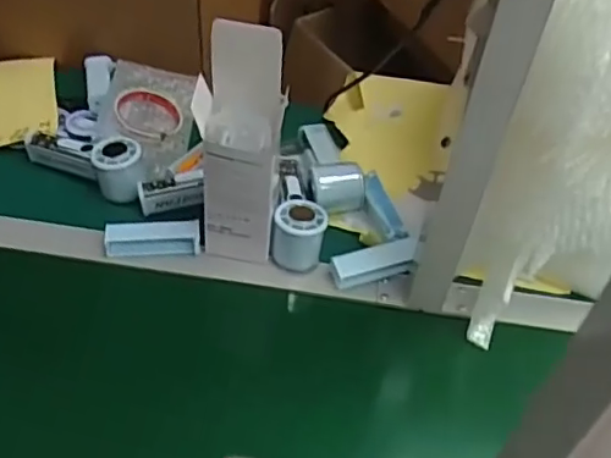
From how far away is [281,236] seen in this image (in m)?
0.733

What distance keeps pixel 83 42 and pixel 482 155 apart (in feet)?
2.122

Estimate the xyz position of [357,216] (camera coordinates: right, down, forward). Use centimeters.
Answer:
(6.1, -1.4, 80.8)

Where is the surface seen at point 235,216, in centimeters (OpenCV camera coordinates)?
(-7.3, -1.3, 70.7)

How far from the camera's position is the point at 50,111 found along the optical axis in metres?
0.867

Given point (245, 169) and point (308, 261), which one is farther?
point (308, 261)

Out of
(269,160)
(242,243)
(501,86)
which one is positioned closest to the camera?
(501,86)

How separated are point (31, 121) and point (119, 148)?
167 millimetres

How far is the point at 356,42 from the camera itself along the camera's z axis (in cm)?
170.4

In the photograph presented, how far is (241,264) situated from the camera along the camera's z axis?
0.763 meters

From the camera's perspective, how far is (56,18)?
965mm

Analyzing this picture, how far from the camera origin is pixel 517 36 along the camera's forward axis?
0.497m

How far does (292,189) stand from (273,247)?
0.264 ft

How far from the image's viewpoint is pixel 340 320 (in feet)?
2.731

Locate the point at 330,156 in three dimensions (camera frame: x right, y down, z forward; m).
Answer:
(0.031, -0.089, 0.845)

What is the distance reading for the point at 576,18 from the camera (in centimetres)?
49.3

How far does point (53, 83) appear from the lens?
891 millimetres

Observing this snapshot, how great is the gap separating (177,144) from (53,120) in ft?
0.532

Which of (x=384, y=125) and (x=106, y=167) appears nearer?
(x=106, y=167)

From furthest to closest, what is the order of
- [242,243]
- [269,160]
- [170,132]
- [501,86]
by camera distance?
[170,132], [242,243], [269,160], [501,86]

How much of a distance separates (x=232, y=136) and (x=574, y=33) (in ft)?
1.005

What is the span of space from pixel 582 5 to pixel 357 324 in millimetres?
463

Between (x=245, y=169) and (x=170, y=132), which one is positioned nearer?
(x=245, y=169)
